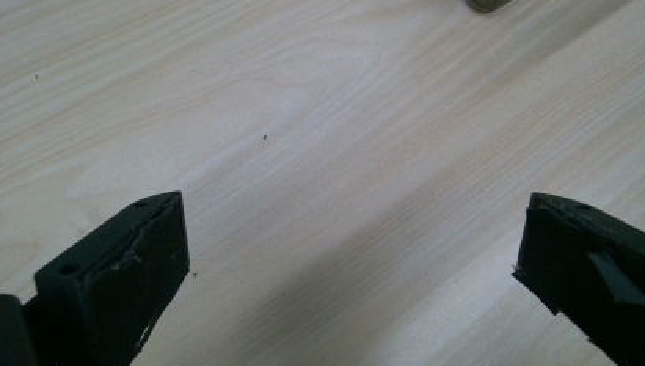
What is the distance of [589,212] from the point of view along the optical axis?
63 millimetres

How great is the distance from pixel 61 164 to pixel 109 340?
12.6 cm

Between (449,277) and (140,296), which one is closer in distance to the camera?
(140,296)

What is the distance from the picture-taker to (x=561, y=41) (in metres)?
0.18

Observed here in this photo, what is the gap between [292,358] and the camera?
134 mm

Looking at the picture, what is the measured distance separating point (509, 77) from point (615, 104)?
0.184 feet

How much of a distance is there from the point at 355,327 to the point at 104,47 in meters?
0.18

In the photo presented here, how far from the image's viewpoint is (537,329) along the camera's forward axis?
141 millimetres

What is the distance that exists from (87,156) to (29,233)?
39 mm

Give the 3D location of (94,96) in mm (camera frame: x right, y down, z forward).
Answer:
(-110, -42, 164)

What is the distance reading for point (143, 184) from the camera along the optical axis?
0.498 ft

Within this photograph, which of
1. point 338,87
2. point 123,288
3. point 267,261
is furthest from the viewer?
point 338,87

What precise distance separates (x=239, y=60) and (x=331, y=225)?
0.10 m

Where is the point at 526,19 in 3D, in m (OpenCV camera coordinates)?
(0.113, -0.091, 0.188)

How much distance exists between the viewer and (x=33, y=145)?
15.5 centimetres

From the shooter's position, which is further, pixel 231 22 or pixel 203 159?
pixel 231 22

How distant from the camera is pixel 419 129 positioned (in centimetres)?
16.6

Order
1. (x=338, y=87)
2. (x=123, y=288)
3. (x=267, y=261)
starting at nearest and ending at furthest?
(x=123, y=288)
(x=267, y=261)
(x=338, y=87)

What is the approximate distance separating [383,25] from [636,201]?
0.15 metres

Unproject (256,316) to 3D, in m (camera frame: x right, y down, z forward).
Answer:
(-0.027, 0.054, 0.138)

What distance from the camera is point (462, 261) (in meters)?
0.15

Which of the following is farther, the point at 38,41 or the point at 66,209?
the point at 38,41

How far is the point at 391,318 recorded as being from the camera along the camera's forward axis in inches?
5.51
